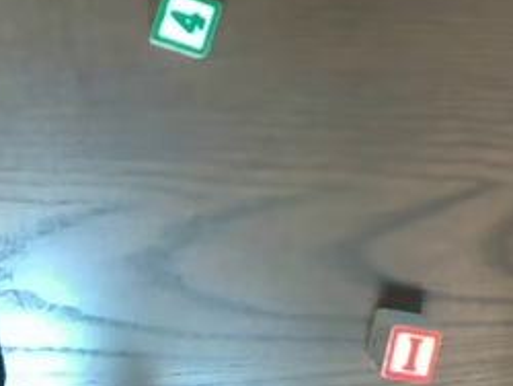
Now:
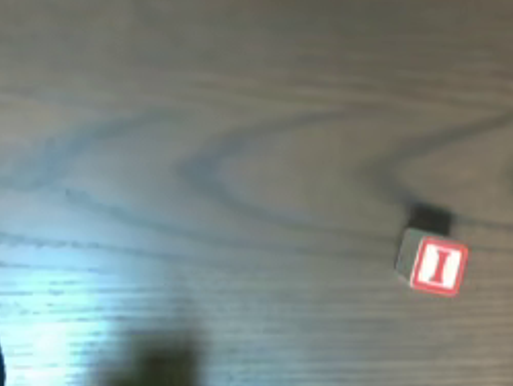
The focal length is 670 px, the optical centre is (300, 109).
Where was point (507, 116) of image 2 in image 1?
[480, 185]
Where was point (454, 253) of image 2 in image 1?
[427, 339]
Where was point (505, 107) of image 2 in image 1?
[477, 177]
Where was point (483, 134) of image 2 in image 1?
[454, 206]
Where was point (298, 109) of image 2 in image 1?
[260, 193]
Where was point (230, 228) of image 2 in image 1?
[192, 321]
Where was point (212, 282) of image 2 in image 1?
[174, 377]
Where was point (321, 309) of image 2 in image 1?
out of view
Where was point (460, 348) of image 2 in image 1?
out of view
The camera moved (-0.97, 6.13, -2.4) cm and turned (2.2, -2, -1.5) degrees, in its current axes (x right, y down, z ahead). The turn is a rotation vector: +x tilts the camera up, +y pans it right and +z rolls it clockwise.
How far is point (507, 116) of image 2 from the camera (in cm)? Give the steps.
Same point in image 1: (480, 185)
Lens distortion: small
Without the rotation = (480, 185) rotated by (-2.2, 2, 1.5) degrees = (504, 217)
Shift in y = 217 − 116 = 101 px
Pixels from centre = 217 − 109 = 108 px
Depth = (focal length × move down − pixels from centre × move ahead) ÷ shift = (670 × 6.13 − 108 × (-2.4)) ÷ 101 = (4107.1 − (-259.2)) ÷ 101 = 4366.3 ÷ 101 = 43.2 cm
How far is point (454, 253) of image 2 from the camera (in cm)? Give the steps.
Same point in image 1: (427, 339)
Lens distortion: small
Without the rotation = (427, 339) rotated by (-2.2, 2, 1.5) degrees = (447, 374)
Shift in y = 374 − 253 = 121 px
Pixels from centre = 374 − 109 = 265 px
Depth = (focal length × move down − pixels from centre × move ahead) ÷ shift = (670 × 6.13 − 265 × (-2.4)) ÷ 121 = (4107.1 − (-636)) ÷ 121 = 4743.1 ÷ 121 = 39.2 cm
